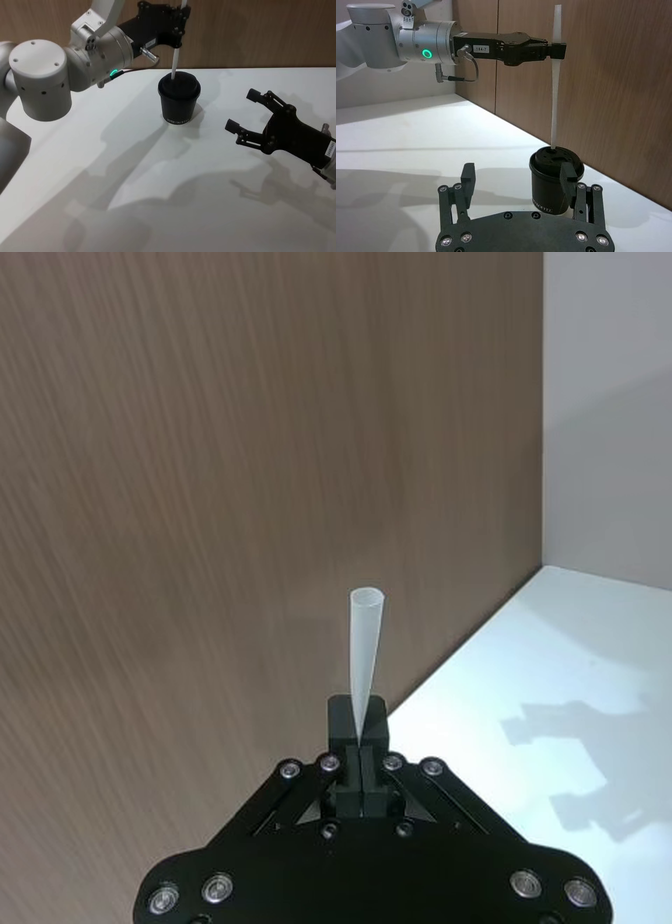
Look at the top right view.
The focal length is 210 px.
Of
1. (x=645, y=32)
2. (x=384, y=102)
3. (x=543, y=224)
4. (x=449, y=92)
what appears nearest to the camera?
(x=543, y=224)

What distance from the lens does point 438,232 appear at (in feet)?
1.073

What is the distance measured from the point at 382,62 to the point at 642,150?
480 mm

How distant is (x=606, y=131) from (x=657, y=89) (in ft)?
0.425

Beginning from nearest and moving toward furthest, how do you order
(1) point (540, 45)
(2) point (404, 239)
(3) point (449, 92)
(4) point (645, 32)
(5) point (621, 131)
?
(1) point (540, 45) → (2) point (404, 239) → (4) point (645, 32) → (5) point (621, 131) → (3) point (449, 92)

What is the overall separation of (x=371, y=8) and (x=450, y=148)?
1.217ft

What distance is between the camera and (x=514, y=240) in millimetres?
106

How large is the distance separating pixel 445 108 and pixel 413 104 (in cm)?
14.3

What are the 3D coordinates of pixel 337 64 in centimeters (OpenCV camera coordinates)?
(-23.5, -8.7, 28.7)

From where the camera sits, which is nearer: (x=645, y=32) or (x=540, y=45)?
(x=540, y=45)

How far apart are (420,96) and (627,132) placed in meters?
0.843

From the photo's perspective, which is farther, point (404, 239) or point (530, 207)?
point (530, 207)

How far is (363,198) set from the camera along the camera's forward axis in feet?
1.268

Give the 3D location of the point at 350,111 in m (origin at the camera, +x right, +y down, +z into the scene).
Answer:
(-0.565, -0.051, 0.746)

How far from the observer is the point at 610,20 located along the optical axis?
399 mm

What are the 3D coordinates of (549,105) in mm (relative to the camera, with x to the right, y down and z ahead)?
(125, -58, 574)

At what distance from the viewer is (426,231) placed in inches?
12.92

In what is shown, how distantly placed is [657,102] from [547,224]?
37.1 centimetres

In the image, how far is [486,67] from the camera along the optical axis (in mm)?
768

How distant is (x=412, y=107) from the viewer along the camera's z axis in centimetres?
80.3

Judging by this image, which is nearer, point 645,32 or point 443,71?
point 645,32

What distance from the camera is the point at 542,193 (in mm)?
340

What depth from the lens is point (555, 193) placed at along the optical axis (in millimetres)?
328
